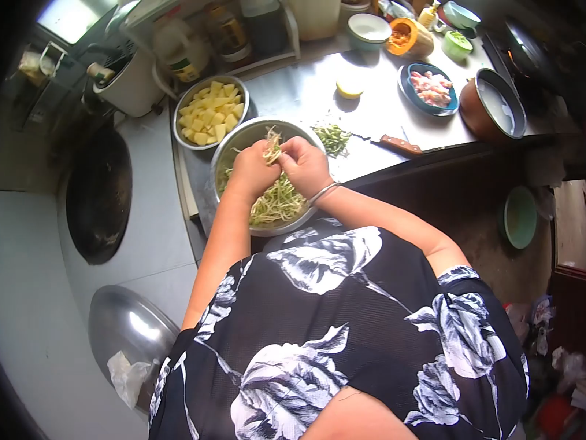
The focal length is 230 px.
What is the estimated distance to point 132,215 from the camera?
0.528m

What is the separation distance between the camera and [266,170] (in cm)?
34.6

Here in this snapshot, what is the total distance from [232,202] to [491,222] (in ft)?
5.465

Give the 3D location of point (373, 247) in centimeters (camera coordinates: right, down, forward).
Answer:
(9.0, 3.0, 24.2)

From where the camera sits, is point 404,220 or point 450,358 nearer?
point 450,358

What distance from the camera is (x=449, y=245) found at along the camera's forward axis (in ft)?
0.885

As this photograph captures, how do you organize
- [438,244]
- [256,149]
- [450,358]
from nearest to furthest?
[450,358] → [438,244] → [256,149]

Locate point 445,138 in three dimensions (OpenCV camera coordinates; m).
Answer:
(0.424, -0.238, 0.501)

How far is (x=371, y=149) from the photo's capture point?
1.738ft

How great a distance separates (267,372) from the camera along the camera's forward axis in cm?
15.2

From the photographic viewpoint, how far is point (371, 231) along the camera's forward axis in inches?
10.53

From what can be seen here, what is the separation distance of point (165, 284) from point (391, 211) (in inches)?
22.58

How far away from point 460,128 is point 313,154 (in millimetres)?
523

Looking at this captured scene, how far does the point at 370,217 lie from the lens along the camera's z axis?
0.323 meters

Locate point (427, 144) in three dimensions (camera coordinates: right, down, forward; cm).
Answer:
(35.4, -20.7, 50.0)

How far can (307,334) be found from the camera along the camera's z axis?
0.177 metres

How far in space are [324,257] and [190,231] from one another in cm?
42.6

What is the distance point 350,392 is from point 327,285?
110mm

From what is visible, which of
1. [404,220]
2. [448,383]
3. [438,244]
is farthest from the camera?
[404,220]

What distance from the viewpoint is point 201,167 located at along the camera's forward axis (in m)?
0.568

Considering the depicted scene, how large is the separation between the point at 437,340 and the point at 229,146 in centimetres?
49.6

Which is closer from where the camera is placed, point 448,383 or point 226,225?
point 448,383
